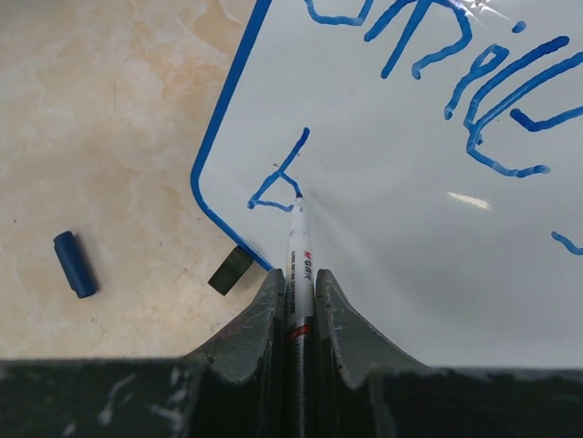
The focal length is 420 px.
As far as I can tell, the marker at pixel (298, 240) is 15.9 centimeters from the camera.
The camera's distance to point (198, 327) comes out to 26.3 centimeters.
The range from the camera to point (360, 360) is 7.2 centimeters.
From where the picture was taken, point (150, 72) is about 29.0 centimeters away.
From the viewpoint of this photo, point (401, 190) is 17.5 centimeters away.
The camera is separated from point (419, 219) by 17.6 centimeters.
